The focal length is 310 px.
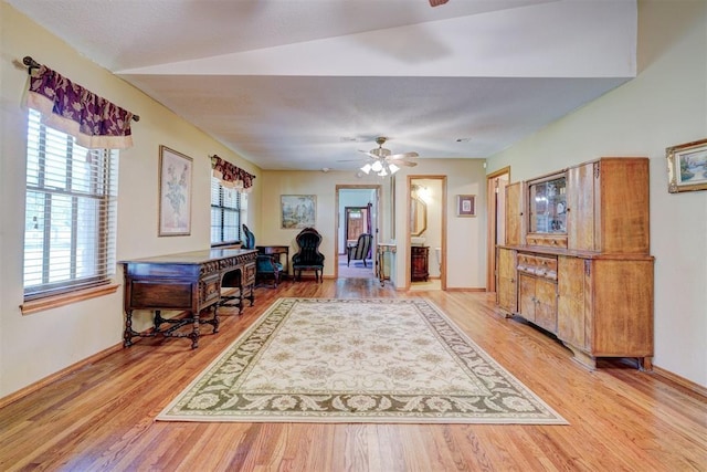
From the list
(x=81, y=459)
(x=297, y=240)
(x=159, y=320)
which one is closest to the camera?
(x=81, y=459)

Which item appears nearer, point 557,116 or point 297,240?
point 557,116

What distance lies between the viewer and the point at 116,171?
9.07 ft

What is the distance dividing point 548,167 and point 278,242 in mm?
5257

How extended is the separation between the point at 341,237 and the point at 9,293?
35.2ft

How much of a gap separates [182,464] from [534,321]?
10.9ft

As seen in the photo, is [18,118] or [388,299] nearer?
[18,118]

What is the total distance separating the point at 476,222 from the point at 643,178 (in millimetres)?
3259

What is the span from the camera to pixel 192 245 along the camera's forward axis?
406 cm

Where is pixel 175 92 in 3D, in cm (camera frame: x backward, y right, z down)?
(-300, -172, -138)

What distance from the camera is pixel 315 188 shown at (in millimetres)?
6977

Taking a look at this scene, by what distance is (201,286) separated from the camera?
9.62 ft

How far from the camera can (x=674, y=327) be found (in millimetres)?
2352

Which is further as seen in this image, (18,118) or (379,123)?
(379,123)

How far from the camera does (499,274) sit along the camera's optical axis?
419 cm

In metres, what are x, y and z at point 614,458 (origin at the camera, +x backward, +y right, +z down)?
(-1.51, 1.26, 1.07)

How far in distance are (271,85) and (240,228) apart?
11.9 feet

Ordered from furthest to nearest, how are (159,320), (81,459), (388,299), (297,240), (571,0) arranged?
(297,240)
(388,299)
(159,320)
(571,0)
(81,459)

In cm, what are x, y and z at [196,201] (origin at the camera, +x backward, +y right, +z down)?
(-413, -209, -45)

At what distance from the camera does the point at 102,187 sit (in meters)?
2.66

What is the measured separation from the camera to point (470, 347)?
9.50 ft

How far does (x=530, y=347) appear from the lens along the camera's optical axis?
2.96 m

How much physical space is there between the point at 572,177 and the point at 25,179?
430 centimetres
